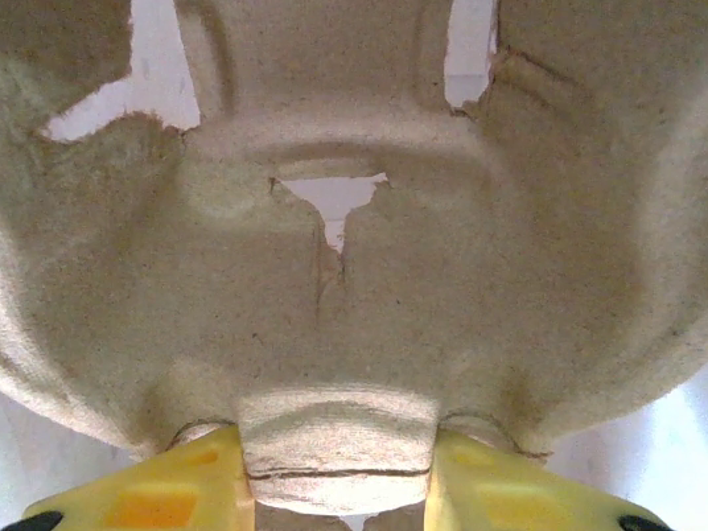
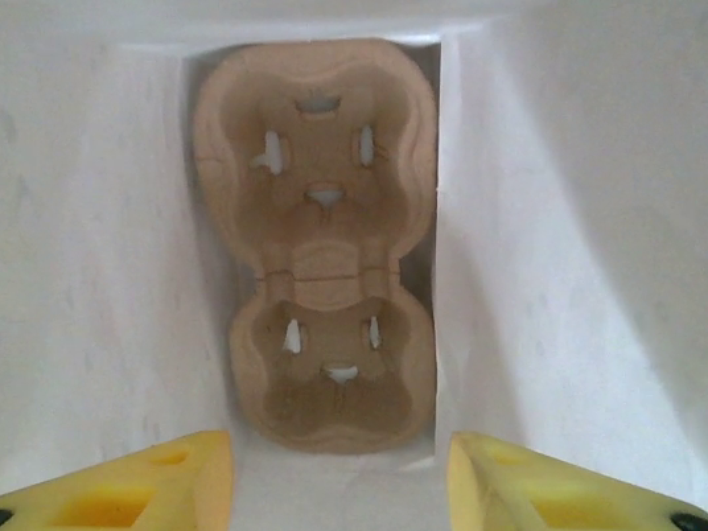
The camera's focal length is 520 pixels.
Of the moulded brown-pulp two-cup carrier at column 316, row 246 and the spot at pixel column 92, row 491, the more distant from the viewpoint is the moulded brown-pulp two-cup carrier at column 316, row 246.
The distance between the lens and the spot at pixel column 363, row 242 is 0.251 meters.
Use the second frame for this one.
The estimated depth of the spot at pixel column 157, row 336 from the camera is 0.180 meters.
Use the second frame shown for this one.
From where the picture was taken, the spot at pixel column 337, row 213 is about 0.269 meters away.
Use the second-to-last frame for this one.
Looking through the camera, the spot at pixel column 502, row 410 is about 0.092 meters away.
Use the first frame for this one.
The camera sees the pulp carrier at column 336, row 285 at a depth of 0.094 meters.
